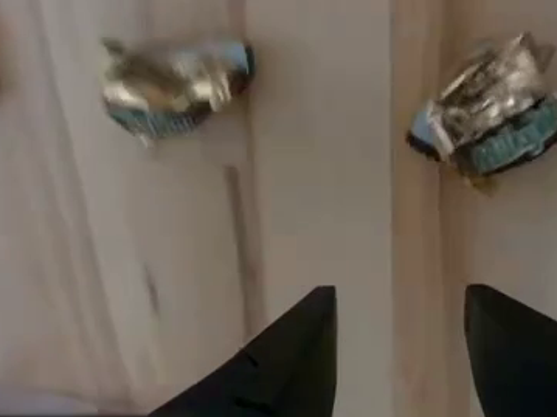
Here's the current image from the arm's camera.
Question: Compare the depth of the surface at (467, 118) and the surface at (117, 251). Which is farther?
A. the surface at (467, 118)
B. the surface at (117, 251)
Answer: B

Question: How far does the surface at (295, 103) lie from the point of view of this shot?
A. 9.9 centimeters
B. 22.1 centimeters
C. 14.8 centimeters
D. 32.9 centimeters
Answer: C

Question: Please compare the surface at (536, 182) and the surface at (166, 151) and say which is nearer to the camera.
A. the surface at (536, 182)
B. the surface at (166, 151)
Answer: A

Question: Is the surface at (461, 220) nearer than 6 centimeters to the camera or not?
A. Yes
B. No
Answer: B

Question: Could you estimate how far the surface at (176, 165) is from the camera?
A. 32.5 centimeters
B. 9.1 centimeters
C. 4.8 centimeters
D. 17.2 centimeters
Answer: D

